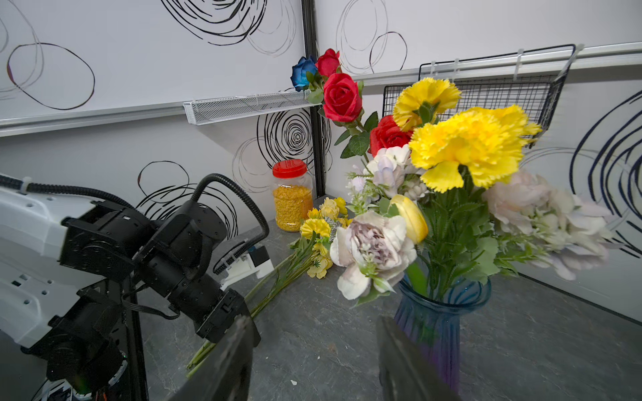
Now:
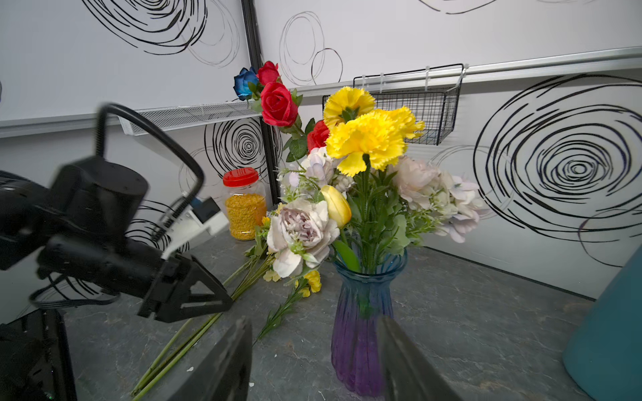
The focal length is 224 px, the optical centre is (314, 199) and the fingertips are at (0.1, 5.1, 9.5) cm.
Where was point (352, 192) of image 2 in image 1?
[423, 202]
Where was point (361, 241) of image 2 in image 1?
[432, 260]
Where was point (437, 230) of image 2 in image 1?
[536, 260]
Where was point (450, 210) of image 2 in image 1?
[563, 240]
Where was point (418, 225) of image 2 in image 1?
[512, 252]
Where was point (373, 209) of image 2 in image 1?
[453, 226]
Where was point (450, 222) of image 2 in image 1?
[557, 252]
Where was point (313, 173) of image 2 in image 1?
[382, 179]
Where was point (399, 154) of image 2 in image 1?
[513, 169]
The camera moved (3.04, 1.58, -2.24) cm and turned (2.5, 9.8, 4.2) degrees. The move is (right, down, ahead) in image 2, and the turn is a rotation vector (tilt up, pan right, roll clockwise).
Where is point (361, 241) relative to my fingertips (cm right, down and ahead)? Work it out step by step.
Same point in image 1: (432, 260)
Lens distortion: small
Without the rotation = (432, 260) rotated by (-2.5, -9.8, -4.2) degrees = (392, 259)
Parallax in x = 392 - 361 = 31 px
Pixels from centre = 392 - 314 = 78 px
Depth = (focal length * move right - pixels from centre * move ahead) / parallax = (224 * 3.04 - 78 * (-2.24)) / 31 = (680.96 - (-174.72)) / 31 = 855.68 / 31 = 27.6 cm
Right of the camera ~ 5.8 cm
Down from the camera ~ 4.8 cm
Offset = (right, down, depth) - fingertips = (5.8, 4.8, 27.6) - (0.1, 5.1, 9.5) = (5.7, -0.3, 18.1) cm
Between the fingers? no
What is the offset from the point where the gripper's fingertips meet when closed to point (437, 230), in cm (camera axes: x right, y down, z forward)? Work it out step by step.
Same point in image 1: (536, 260)
Lens distortion: small
Without the rotation = (536, 260) rotated by (-2.5, -9.8, -4.2) degrees = (476, 248)
Parallax in x = 476 - 437 = 39 px
Pixels from centre = 476 - 314 = 162 px
Depth = (focal length * move right - pixels from centre * move ahead) / parallax = (224 * 3.04 - 162 * (-2.24)) / 39 = (680.96 - (-362.88)) / 39 = 1043.84 / 39 = 26.8 cm
Right of the camera ~ 14.8 cm
Down from the camera ~ 3.5 cm
Offset = (right, down, depth) - fingertips = (14.8, 3.5, 26.8) - (0.1, 5.1, 9.5) = (14.7, -1.6, 17.3) cm
Between the fingers? no
